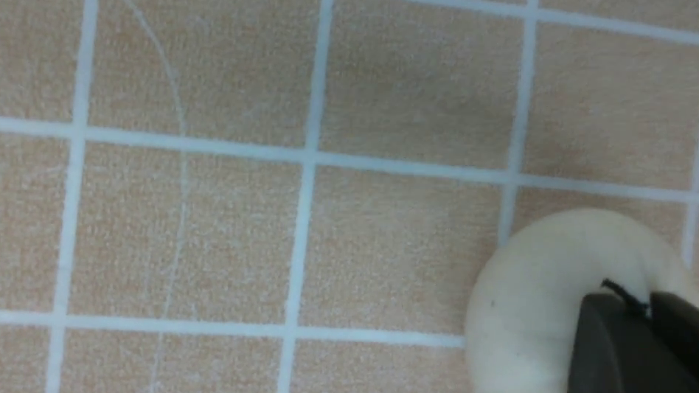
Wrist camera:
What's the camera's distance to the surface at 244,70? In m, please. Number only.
0.15
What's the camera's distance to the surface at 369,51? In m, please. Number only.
0.15
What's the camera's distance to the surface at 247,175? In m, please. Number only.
0.15
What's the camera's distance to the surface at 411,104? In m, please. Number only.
0.16
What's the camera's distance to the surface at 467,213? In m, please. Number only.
0.16
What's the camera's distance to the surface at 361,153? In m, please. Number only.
0.15
